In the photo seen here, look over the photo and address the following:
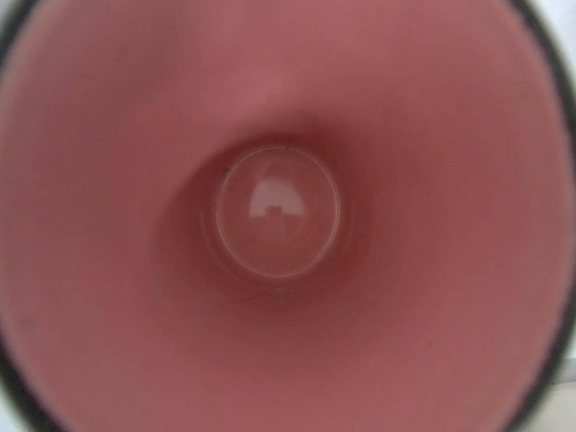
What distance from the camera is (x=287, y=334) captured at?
98 mm

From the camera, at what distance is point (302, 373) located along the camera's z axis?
7.3cm

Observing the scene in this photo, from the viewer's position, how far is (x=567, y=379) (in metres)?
0.200

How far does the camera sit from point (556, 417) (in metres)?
0.196

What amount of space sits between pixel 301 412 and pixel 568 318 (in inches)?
2.40

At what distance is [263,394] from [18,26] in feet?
0.312

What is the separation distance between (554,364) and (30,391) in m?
0.102

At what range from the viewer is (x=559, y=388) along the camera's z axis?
19.7cm

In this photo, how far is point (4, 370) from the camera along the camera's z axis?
44mm

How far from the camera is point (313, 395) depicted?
70mm

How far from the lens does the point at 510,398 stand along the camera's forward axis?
51mm

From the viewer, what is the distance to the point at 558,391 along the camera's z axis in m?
0.197

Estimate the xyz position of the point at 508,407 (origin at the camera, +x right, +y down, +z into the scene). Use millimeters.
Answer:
(45, 36, 51)

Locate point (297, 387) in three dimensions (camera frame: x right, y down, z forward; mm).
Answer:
(3, 44, 68)

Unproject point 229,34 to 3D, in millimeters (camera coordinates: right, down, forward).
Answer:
(-14, -40, 56)
